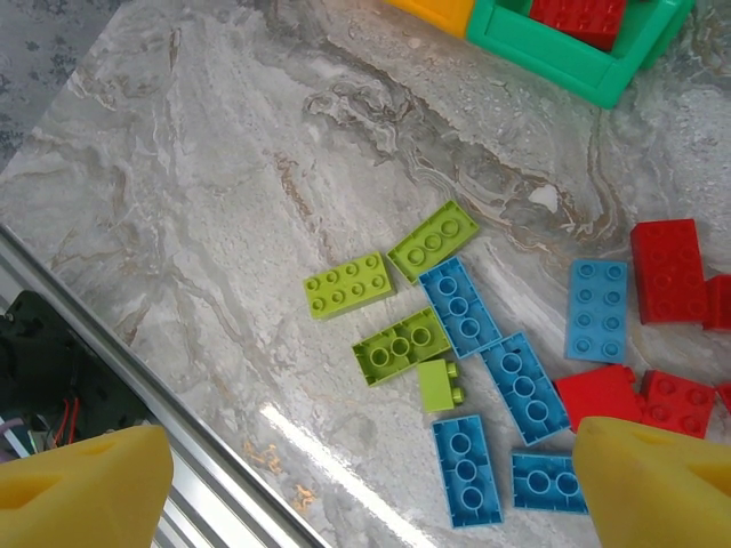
[request] If a person has spotted the red rectangular plastic brick at x=666, y=254, is looking leftward in the picture the right advice for finding the small blue brick at x=471, y=490?
[reply] yes
[request] If the small blue brick at x=471, y=490 and the red rectangular plastic brick at x=666, y=254 swapped places, which way would the small blue brick at x=471, y=490 have to move across the image, right or left?
[reply] right
[request] If you rotated this photo by 180 degrees, would the red rectangular plastic brick at x=666, y=254 be the higher of the two, compared with the small blue brick at x=471, y=490?
[reply] no
